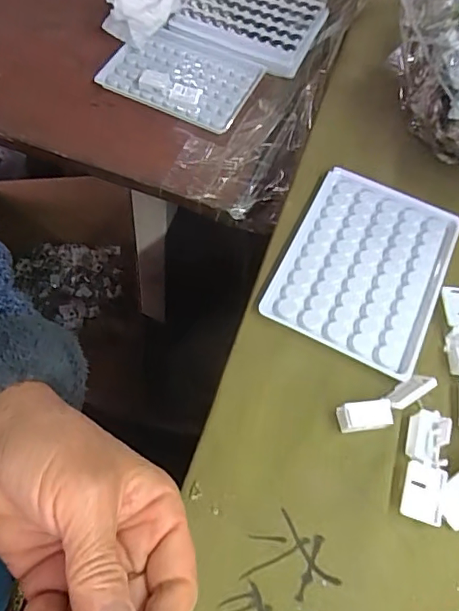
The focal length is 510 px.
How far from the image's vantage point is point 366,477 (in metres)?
0.276

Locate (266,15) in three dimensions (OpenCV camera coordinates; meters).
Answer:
(0.034, -0.270, 0.467)

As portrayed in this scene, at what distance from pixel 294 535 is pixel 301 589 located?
2.3 centimetres

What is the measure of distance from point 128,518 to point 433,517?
0.152 meters

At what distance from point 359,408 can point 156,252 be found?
0.405 m

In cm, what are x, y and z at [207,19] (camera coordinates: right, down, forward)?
(-2.1, -26.5, 46.2)

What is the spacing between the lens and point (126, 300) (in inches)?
42.37

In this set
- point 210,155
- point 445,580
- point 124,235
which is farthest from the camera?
point 124,235

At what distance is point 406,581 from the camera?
257 millimetres

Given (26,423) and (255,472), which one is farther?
(255,472)

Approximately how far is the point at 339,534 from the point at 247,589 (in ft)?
0.172

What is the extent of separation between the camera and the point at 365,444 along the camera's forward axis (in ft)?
0.929

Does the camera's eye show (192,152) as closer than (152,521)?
No

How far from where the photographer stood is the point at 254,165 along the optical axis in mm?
416

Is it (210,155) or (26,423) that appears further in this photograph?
(210,155)

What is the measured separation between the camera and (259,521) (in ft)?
0.863

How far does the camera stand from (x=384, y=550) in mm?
261

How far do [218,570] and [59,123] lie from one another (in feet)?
1.185

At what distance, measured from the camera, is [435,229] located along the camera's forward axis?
1.136 feet

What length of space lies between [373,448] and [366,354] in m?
0.052

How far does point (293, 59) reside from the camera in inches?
17.65

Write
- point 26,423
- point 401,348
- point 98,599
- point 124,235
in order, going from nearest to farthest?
point 98,599 < point 26,423 < point 401,348 < point 124,235

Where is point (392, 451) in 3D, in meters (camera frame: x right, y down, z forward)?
(0.086, 0.077, 0.280)
